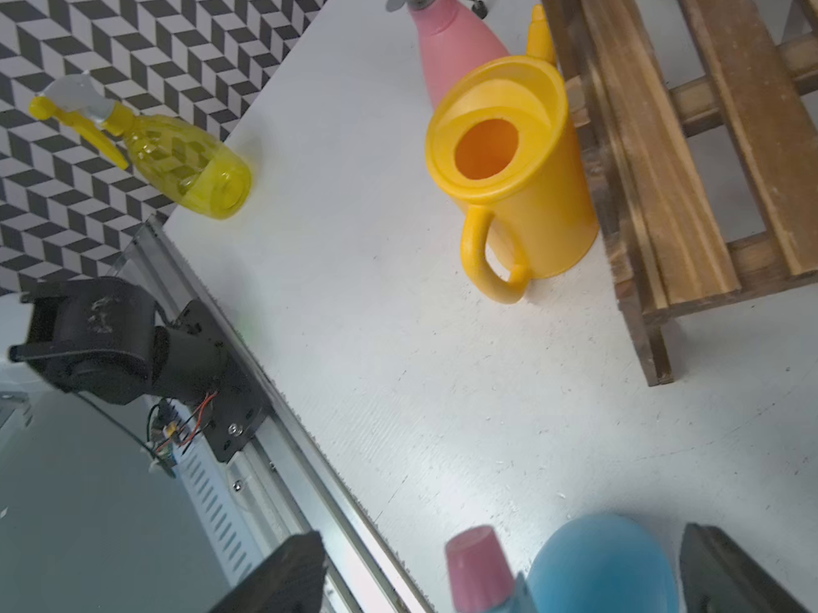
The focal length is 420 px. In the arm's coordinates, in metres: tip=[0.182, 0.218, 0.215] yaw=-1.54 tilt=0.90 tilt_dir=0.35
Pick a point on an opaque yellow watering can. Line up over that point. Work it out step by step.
Opaque yellow watering can: pixel (501, 145)
Where the gripper would land: (476, 543)
Offset right in the image ≈ -0.020 m (as if seen from straight overhead; perspective puts the point's pixel right of the landing spot)
Offset up in the image ≈ 0.196 m
Image right, in the arm's axes = (cos(yaw), sin(yaw)) = (cos(-1.54), sin(-1.54)) = (0.031, -1.000)
Image up, in the arm's axes = (-sin(yaw), cos(yaw)) = (1.000, 0.031)
Move = offset right * image right + offset up * image up = -0.020 * (0.031, -1.000) + 0.196 * (1.000, 0.031) = (0.195, 0.026) m
New position = tip + move = (0.182, 0.218) + (0.195, 0.026) = (0.377, 0.244) m
Length of the move = sqrt(0.195^2 + 0.026^2) = 0.197 m
Lined up before the move (within 0.02 m)? 0.197 >= 0.02, so no
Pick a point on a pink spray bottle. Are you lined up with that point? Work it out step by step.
Pink spray bottle: pixel (459, 44)
Where the gripper would land: (476, 543)
Offset right in the image ≈ -0.043 m
Offset up in the image ≈ 0.270 m
Image right, in the arm's axes = (cos(yaw), sin(yaw)) = (cos(-1.54), sin(-1.54)) = (0.031, -1.000)
Image up, in the arm's axes = (-sin(yaw), cos(yaw)) = (1.000, 0.031)
Move = offset right * image right + offset up * image up = -0.043 * (0.031, -1.000) + 0.270 * (1.000, 0.031) = (0.269, 0.051) m
New position = tip + move = (0.182, 0.218) + (0.269, 0.051) = (0.451, 0.269) m
Length of the move = sqrt(0.269^2 + 0.051^2) = 0.274 m
Lined up (within 0.02 m)? 0.274 >= 0.02, so no
